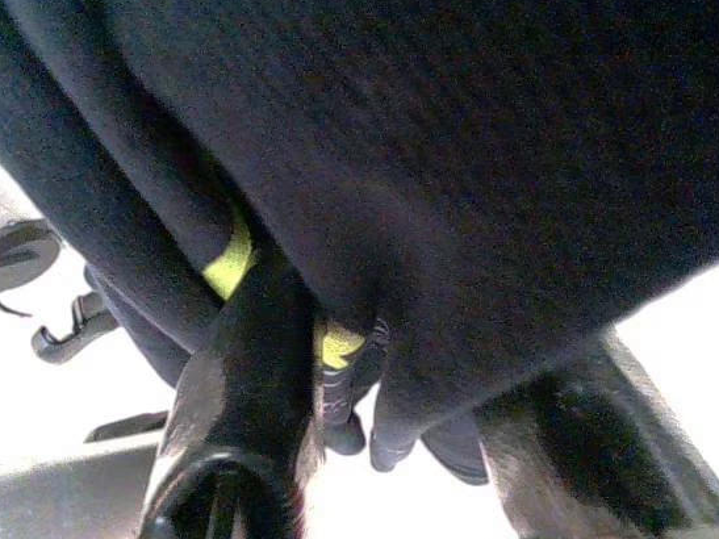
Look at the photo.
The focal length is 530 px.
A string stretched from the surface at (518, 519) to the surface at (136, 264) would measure 6.3 cm.
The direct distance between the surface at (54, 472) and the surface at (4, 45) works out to 22.5 cm.
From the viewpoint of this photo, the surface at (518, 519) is 6.4 cm away.
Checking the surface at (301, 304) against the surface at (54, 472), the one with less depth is the surface at (301, 304).
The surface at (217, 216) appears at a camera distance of 7.3 cm.
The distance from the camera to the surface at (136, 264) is 7.9 cm.
